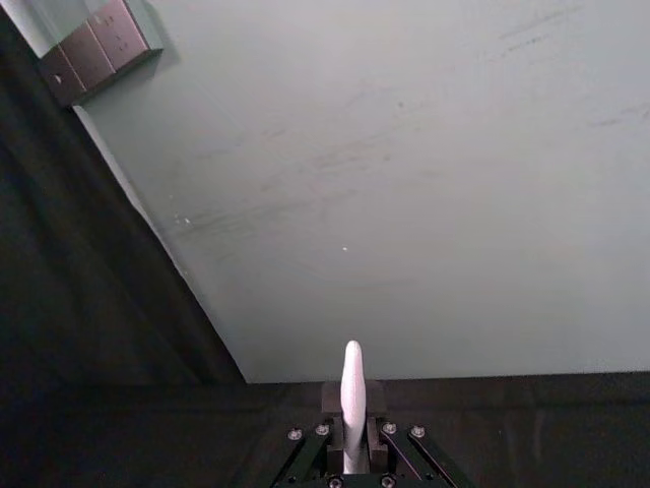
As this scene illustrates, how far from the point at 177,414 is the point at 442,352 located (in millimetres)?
506

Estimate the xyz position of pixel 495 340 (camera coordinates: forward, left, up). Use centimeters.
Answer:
(74.6, -32.0, -17.8)

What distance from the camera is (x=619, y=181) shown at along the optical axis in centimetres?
55.3

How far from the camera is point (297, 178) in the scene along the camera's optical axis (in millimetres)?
725

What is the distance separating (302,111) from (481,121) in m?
0.28

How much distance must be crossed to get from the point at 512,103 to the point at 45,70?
2.706 feet

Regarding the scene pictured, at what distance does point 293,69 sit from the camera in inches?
24.96

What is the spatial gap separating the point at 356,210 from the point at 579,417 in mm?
464

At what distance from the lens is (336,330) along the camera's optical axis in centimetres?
86.9

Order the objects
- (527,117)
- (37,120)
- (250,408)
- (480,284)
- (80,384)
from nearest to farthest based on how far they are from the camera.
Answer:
(250,408), (527,117), (480,284), (37,120), (80,384)

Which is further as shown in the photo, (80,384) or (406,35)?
(80,384)

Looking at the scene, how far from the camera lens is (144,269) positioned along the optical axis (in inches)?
34.94

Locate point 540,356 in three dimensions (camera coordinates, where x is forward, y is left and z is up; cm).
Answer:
(72.9, -39.7, -20.5)

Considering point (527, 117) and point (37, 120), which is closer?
point (527, 117)

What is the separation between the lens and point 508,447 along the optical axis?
12.88 inches

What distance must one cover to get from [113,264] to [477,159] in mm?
762

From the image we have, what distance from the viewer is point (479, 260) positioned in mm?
679

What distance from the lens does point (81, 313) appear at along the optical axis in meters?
0.83

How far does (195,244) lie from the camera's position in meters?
0.89

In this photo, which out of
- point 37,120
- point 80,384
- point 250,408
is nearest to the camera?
point 250,408

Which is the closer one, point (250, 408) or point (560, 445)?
point (560, 445)

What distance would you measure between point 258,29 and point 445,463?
0.66m

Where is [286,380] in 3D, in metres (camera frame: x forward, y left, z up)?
(1.007, 0.095, -0.343)
